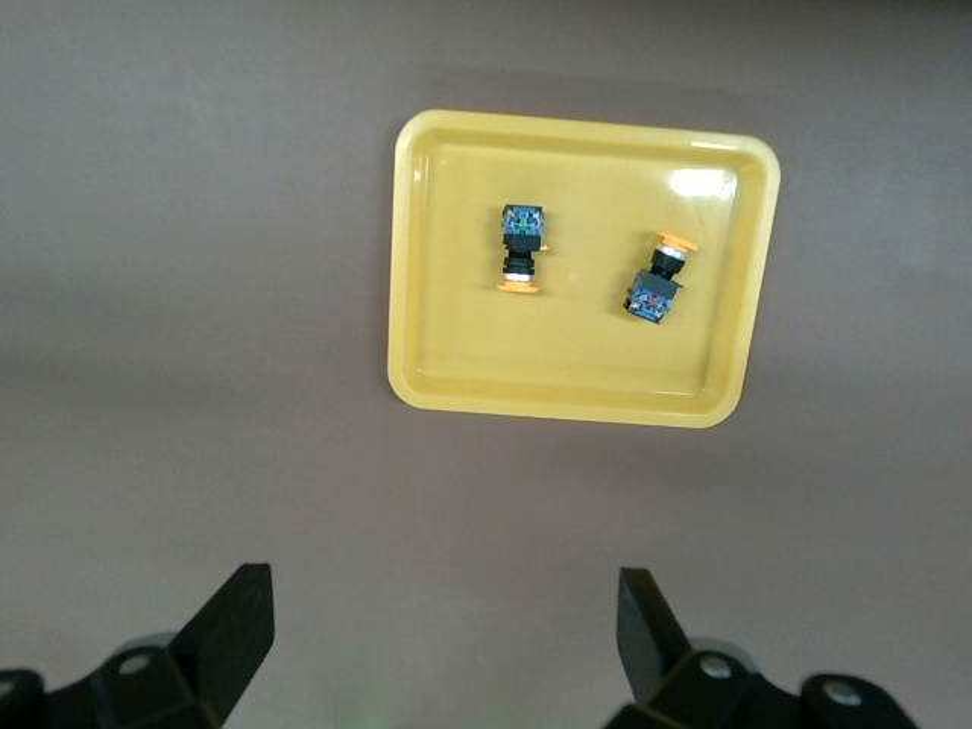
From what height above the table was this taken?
0.558 m
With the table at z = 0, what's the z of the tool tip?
0.413 m
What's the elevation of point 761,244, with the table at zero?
0.022 m
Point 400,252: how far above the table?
0.022 m
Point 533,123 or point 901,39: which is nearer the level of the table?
point 901,39
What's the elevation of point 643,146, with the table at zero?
0.018 m
